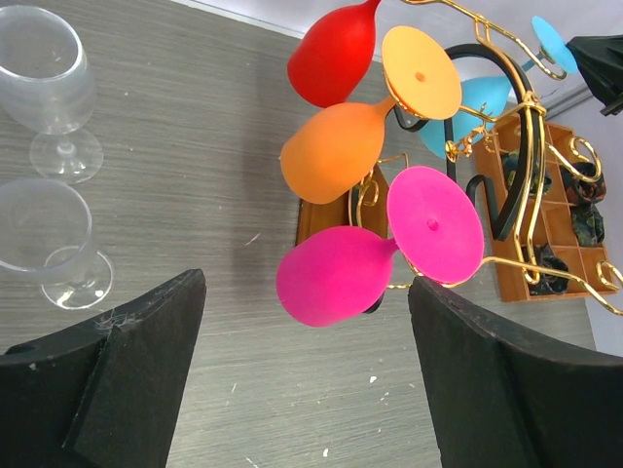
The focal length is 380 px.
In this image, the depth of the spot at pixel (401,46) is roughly 26.9 centimetres.
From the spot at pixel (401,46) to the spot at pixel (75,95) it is 24.1 centimetres.
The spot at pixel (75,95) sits 27.9 centimetres from the camera.
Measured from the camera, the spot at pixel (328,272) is 29.0 centimetres away.
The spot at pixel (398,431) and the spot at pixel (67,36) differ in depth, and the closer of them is the spot at pixel (67,36).
